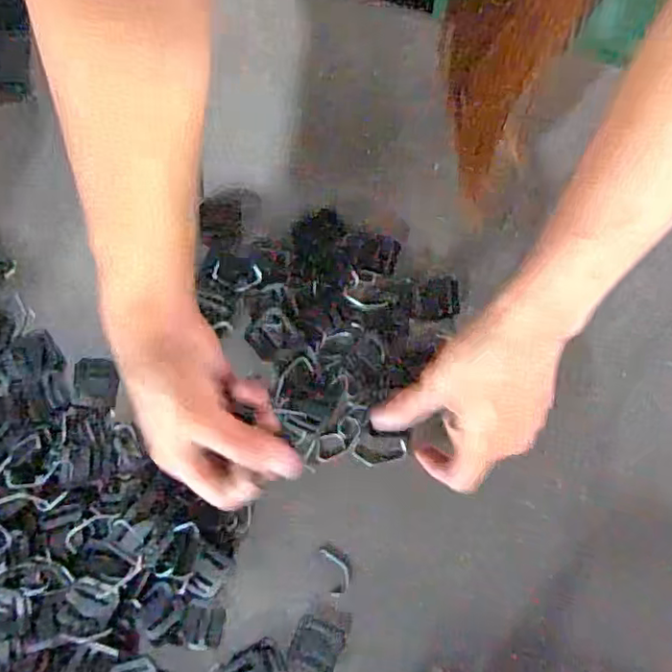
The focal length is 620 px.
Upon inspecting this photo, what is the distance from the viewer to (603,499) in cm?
40.7

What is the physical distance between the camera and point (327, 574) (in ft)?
1.336

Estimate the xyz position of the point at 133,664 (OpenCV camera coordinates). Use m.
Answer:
(-0.128, 0.209, 0.395)

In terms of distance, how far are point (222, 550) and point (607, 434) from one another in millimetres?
272

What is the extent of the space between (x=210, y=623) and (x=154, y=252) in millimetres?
244

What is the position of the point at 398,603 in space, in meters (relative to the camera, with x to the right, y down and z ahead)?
(0.042, 0.176, 0.404)

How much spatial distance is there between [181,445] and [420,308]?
0.192m

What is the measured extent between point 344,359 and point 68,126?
0.222m

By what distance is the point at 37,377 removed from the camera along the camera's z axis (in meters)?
0.440

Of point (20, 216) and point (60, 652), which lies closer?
point (60, 652)

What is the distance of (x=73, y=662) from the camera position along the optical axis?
391 mm

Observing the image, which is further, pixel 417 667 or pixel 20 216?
pixel 20 216

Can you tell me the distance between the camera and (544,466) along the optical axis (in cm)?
41.0

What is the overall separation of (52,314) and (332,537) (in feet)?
0.838

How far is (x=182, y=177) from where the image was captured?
316mm

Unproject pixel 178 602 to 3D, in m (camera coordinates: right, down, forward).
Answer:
(-0.101, 0.172, 0.400)

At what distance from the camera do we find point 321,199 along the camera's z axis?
17.86 inches

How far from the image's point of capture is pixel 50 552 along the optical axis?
39.7 cm

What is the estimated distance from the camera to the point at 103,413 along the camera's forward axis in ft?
1.421

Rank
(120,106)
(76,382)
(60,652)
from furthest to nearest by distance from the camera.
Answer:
(76,382), (60,652), (120,106)

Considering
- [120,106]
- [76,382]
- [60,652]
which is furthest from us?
[76,382]

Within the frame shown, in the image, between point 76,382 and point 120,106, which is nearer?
point 120,106

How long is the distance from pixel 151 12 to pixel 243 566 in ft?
1.062
